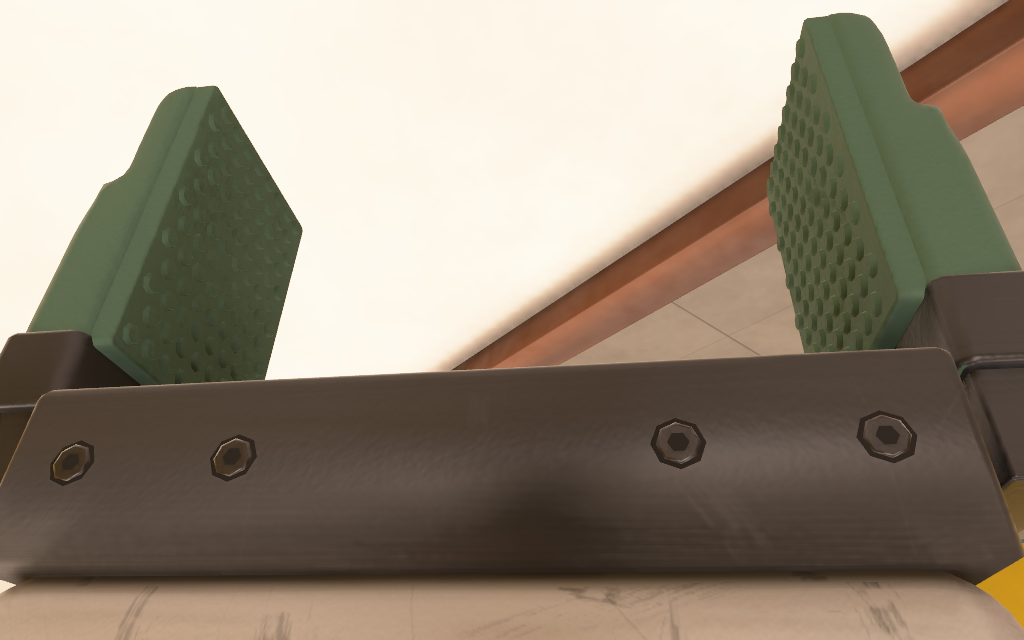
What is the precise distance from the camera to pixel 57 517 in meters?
0.068

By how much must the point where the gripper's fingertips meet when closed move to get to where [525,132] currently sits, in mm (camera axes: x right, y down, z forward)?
(9, -85, 311)

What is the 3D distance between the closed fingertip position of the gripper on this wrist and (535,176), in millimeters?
347

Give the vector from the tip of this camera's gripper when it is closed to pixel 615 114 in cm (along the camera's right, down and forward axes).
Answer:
(6.3, -9.1, 29.2)

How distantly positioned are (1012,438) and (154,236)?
10.7 cm

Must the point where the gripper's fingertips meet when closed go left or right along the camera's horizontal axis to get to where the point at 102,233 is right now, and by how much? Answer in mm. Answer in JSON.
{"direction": "left", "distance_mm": 58}

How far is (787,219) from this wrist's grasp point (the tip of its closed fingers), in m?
0.050

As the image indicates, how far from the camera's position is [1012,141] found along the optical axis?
1.596 metres

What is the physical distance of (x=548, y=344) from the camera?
58.0cm

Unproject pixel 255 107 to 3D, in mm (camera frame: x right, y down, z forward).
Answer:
(-164, -136, 446)

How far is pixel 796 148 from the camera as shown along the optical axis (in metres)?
0.111

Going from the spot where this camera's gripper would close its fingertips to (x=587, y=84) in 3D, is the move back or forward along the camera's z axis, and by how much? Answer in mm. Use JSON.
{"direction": "forward", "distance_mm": 277}

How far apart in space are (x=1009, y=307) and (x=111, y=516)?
0.092 m

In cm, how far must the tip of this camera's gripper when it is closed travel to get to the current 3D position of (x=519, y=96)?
30.6

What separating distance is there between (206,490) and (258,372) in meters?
0.060

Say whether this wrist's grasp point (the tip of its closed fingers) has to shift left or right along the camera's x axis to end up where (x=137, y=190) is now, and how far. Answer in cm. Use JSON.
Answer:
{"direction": "left", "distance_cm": 5.6}

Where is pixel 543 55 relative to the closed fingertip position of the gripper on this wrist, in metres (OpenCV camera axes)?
(0.018, -0.116, 0.264)

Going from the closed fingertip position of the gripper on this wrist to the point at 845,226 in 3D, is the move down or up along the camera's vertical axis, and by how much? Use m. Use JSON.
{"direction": "down", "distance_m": 0.021}

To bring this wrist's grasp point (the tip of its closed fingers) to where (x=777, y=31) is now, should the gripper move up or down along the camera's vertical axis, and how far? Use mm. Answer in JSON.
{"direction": "up", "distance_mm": 118}

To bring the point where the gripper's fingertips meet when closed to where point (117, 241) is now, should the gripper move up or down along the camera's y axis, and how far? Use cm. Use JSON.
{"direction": "down", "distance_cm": 2.2}
